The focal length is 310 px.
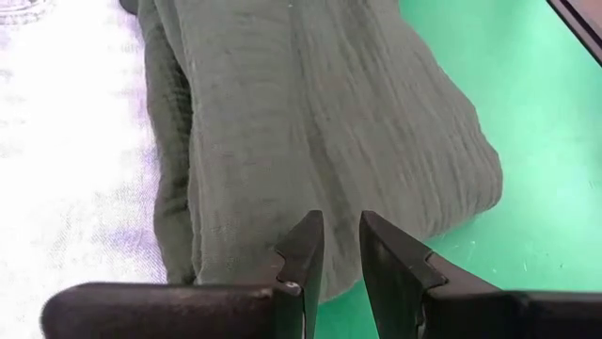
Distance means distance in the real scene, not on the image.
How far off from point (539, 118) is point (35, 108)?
12.73 inches

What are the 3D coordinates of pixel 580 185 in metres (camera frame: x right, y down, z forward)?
(0.175, 0.008, 0.190)

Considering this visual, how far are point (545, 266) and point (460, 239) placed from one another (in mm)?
47

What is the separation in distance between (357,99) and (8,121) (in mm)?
199

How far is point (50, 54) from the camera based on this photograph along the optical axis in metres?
0.191

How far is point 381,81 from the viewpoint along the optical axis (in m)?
0.178

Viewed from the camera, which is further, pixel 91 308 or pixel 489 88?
pixel 489 88

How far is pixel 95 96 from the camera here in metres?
0.179

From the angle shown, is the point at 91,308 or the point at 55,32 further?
the point at 55,32

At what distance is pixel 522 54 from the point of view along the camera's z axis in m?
0.235

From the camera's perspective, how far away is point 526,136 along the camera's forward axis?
0.206 m

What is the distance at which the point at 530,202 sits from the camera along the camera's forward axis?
0.187m

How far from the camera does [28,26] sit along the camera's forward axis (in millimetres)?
202

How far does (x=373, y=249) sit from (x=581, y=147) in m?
0.206

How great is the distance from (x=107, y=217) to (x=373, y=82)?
159 mm

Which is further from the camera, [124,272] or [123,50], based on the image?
[123,50]

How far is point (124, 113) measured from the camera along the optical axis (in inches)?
6.87

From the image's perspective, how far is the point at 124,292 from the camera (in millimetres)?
35

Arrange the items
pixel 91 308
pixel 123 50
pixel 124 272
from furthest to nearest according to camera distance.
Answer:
pixel 123 50 > pixel 124 272 > pixel 91 308

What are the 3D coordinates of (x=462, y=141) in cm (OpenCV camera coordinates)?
(9.2, -1.8, 17.7)

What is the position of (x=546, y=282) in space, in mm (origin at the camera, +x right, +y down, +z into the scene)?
(136, 61, 168)

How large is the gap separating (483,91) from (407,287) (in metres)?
0.211

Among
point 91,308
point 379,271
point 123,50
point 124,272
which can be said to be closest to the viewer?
point 91,308
